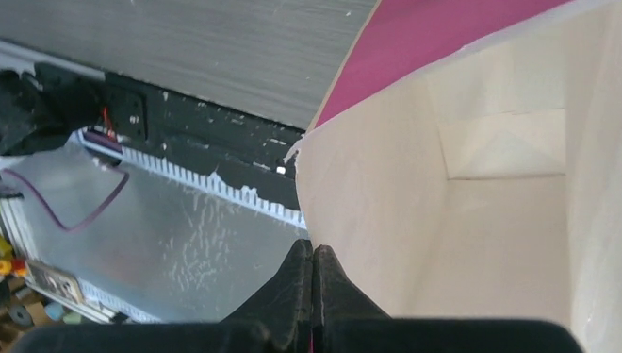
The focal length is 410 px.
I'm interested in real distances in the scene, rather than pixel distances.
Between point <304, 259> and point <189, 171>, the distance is 48.3 centimetres.
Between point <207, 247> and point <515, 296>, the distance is 45.2 centimetres.
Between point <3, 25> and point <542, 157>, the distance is 72.8 centimetres.
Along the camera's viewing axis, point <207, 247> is 62.3 centimetres out.
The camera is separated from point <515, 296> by 29.3 centimetres.
